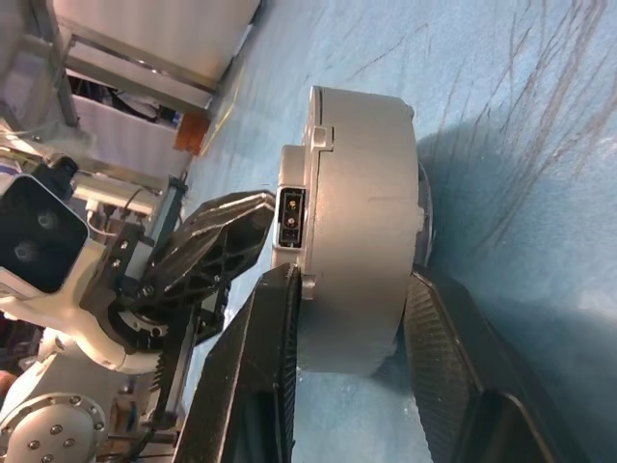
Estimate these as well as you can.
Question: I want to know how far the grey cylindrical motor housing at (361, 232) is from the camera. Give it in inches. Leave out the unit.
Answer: 3.4

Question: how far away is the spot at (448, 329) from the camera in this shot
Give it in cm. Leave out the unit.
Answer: 6.8

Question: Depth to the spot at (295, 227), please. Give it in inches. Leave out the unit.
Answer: 3.7

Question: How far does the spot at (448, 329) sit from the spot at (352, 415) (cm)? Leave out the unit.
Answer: 9.8

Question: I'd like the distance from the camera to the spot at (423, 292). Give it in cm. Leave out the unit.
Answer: 7.9

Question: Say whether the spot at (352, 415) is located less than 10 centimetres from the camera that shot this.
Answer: No

